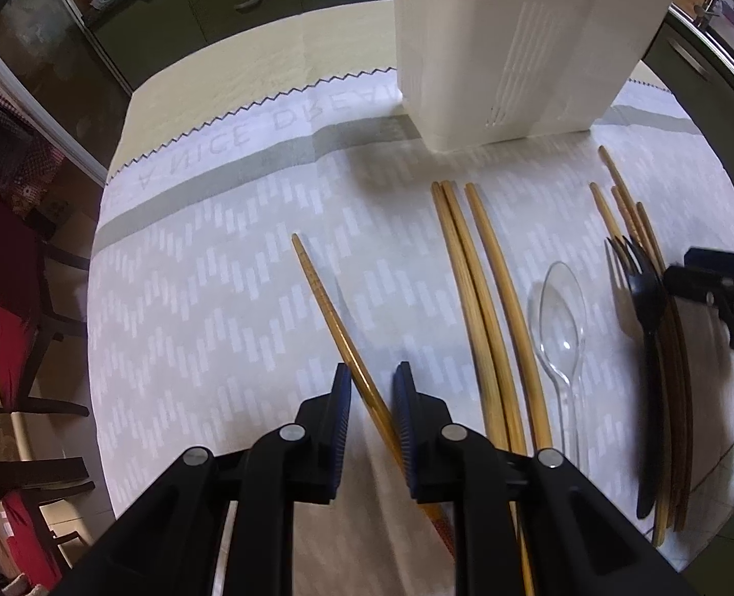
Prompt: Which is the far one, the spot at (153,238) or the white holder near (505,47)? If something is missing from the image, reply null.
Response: the spot at (153,238)

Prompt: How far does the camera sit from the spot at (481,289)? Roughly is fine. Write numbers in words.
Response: one hundred thirty-three millimetres

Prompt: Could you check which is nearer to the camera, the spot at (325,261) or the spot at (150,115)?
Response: the spot at (325,261)

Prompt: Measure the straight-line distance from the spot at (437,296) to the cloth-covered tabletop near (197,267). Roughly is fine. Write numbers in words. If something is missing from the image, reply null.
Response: one hundred twenty-three millimetres

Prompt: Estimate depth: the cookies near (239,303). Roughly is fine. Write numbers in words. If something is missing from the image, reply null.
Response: null

